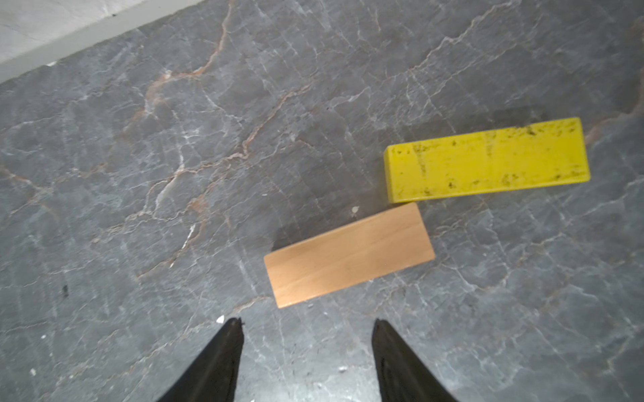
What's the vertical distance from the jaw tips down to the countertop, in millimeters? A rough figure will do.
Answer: The tips are 45 millimeters up.
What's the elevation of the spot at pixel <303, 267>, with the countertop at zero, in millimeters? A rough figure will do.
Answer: Its height is 15 millimeters.
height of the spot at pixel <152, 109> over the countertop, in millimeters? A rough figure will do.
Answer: Its height is 0 millimeters.
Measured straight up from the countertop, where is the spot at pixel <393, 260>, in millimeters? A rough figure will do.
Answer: Its height is 15 millimeters.
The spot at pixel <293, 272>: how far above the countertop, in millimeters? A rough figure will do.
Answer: It's 15 millimeters up.
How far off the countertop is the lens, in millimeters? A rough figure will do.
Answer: It's 141 millimeters up.
